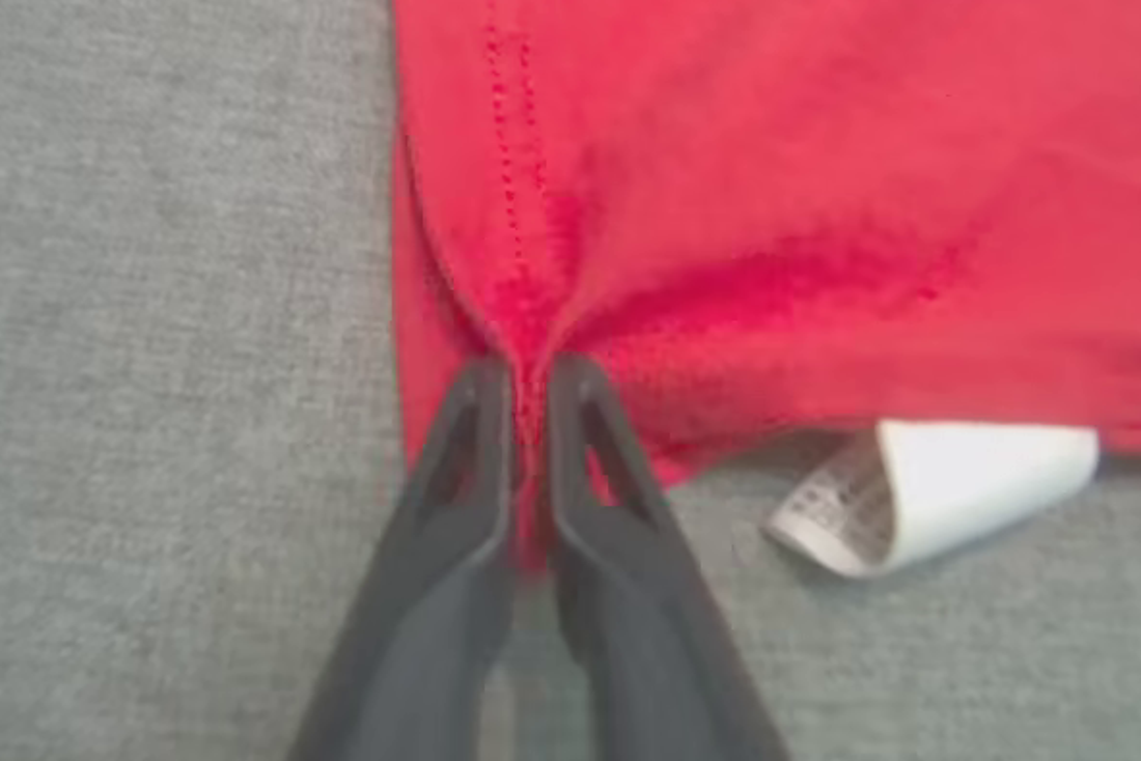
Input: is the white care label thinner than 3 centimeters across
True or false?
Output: True
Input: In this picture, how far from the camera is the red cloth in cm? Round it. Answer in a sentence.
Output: The distance between the camera and the red cloth comes out to 11 centimeters.
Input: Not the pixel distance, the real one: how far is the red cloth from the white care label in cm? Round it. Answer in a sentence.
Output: The red cloth and the white care label are 5 centimeters apart.
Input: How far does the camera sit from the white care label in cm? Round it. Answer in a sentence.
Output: Measured from the camera, the white care label is 10 centimeters away.
